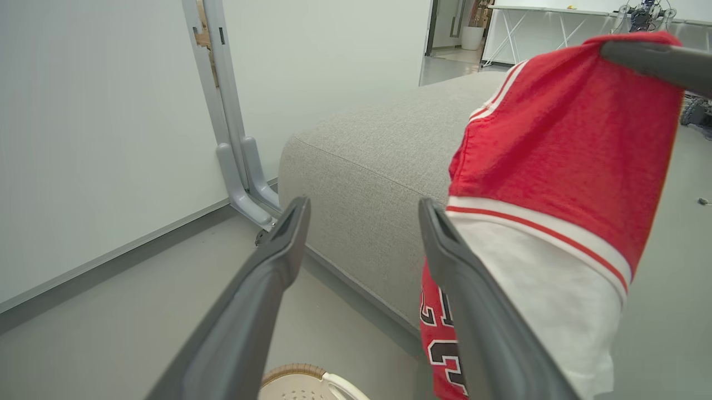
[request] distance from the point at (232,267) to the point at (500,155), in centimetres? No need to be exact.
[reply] 65 centimetres
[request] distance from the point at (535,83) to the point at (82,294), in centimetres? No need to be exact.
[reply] 88 centimetres
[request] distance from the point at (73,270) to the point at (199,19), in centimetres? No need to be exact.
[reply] 59 centimetres
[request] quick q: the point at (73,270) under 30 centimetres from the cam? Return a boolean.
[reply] false
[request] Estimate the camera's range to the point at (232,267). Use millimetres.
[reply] 652 millimetres
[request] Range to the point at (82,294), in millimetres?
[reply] 569 millimetres
